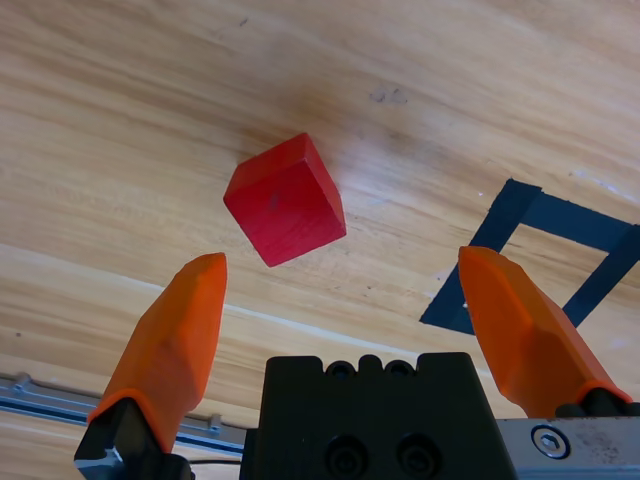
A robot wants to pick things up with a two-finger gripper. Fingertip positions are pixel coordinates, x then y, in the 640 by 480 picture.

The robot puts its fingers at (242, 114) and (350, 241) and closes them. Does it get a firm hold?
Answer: Yes

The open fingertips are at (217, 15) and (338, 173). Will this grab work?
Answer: No

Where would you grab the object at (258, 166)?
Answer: [[213, 217], [364, 148]]

